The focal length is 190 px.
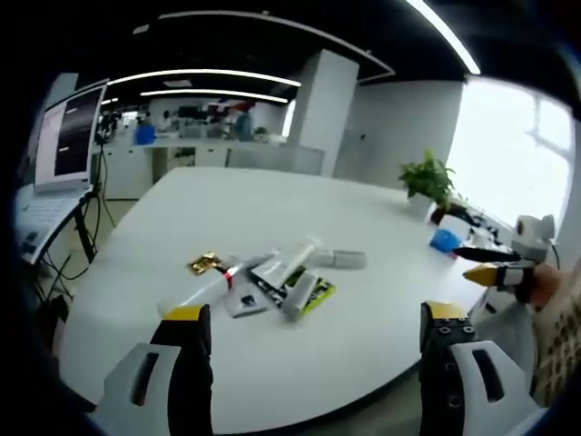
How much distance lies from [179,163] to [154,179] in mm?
1312

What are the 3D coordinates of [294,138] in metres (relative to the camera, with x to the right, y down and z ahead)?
(-0.227, -1.289, 2.713)

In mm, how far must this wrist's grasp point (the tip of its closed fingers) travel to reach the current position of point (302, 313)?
180

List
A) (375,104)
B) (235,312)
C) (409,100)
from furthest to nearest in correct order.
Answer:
(375,104)
(409,100)
(235,312)

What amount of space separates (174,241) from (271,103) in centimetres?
558.7

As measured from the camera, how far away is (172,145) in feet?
5.893

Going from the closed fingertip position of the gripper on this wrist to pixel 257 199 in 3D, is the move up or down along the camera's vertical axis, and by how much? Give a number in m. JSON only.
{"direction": "up", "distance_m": 0.138}

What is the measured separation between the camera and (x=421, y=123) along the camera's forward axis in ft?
6.939

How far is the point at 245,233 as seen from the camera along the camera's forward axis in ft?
1.491

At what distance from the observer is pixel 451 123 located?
173.0cm

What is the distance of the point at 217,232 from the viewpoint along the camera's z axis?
431 mm

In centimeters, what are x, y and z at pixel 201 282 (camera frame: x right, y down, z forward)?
(-15.8, 8.5, 24.2)

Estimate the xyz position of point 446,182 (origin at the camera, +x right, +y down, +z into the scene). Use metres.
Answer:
(0.748, -0.228, 0.845)

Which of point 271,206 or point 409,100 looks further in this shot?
point 409,100

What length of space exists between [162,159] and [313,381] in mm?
3471

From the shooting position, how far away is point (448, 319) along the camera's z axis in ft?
0.237

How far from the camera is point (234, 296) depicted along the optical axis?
10.88 inches

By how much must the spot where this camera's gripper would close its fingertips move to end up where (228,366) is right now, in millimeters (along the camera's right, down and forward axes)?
(-96, 123, 47)

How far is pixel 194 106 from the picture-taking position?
3.632m

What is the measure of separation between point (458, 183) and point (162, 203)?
2654 millimetres

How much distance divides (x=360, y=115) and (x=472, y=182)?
7.510 feet

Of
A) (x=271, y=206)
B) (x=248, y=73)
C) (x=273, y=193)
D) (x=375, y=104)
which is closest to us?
(x=271, y=206)

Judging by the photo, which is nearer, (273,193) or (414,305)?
(414,305)

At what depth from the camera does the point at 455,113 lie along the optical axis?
1640 mm

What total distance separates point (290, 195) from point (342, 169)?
9.737 ft

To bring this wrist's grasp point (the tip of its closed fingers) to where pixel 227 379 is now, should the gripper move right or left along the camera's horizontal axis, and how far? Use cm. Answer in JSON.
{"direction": "left", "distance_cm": 9.4}

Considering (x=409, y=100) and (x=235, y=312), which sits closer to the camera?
(x=235, y=312)
